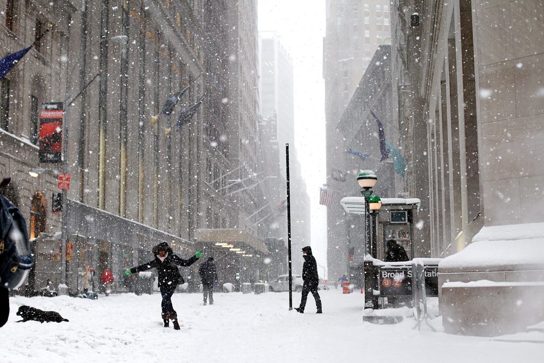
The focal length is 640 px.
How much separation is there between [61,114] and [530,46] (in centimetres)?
2227

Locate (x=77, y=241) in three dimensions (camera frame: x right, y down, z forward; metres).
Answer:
(-9.98, 3.08, 32.78)

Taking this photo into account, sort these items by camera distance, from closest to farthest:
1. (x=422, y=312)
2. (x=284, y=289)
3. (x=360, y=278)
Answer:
(x=422, y=312) → (x=284, y=289) → (x=360, y=278)

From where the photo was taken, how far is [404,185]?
147 ft

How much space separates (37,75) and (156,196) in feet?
71.6

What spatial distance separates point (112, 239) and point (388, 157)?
61.3 feet

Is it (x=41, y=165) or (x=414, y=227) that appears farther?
(x=41, y=165)

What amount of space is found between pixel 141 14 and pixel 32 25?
18.6m

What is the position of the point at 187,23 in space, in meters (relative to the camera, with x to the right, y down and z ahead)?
(-7.76, -14.49, 58.41)

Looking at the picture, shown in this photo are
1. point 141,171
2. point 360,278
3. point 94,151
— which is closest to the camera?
point 94,151

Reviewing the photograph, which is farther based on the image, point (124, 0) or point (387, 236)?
point (124, 0)

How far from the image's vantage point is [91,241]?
34562 millimetres

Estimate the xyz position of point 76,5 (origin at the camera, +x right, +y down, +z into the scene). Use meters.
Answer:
(-10.28, -9.26, 33.59)

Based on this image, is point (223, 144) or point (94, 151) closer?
point (94, 151)

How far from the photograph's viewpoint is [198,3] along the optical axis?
63.6 m

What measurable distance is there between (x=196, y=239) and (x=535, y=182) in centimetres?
4387

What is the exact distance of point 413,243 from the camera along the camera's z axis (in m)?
19.8

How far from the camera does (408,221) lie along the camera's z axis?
20.1 meters

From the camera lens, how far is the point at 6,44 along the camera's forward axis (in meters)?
25.1

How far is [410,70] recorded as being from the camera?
1454 inches

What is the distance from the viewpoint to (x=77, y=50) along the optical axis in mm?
34031

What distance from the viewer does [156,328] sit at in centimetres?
1305

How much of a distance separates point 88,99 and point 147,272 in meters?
10.7
